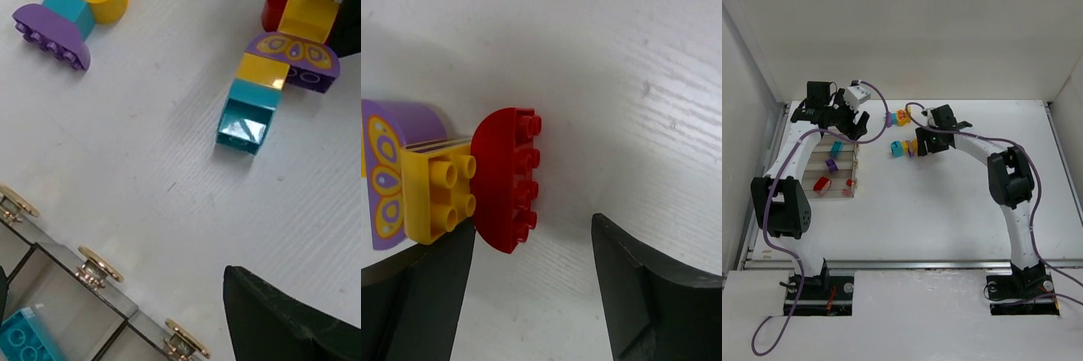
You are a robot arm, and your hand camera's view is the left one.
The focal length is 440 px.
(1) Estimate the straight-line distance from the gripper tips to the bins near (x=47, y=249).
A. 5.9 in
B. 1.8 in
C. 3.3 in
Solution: A
